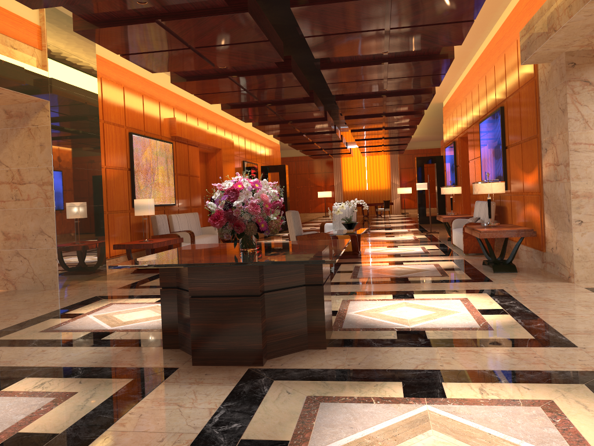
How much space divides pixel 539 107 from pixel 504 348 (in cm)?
450

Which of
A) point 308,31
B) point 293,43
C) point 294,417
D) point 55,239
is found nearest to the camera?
point 294,417

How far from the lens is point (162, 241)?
8.72m

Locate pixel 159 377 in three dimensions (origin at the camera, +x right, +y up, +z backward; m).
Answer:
(-0.92, -1.17, -3.44)

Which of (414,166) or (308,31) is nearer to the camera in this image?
(308,31)

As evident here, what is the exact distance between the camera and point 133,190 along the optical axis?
390 inches

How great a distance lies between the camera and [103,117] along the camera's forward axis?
9.03m

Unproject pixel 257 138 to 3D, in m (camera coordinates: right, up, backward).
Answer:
(-1.58, 2.55, -20.50)

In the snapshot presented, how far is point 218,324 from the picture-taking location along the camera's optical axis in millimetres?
3621

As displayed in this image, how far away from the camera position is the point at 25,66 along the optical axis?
6988mm

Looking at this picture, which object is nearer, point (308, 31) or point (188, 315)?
point (188, 315)

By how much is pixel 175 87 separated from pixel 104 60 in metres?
3.28

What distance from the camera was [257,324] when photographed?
3.57 m

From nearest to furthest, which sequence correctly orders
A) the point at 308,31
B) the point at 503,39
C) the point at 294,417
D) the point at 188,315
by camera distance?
the point at 294,417 → the point at 188,315 → the point at 308,31 → the point at 503,39

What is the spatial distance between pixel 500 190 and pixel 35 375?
6.27 metres

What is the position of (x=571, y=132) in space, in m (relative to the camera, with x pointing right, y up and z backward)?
(3.24, 0.83, -6.05)

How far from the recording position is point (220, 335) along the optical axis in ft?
11.9

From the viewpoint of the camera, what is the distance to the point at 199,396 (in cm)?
307

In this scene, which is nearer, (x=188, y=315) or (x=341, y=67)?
(x=188, y=315)

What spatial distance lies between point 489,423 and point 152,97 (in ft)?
32.9

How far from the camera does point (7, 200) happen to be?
7.61 m

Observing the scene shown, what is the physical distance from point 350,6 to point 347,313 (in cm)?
337

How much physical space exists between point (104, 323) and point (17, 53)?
165 inches
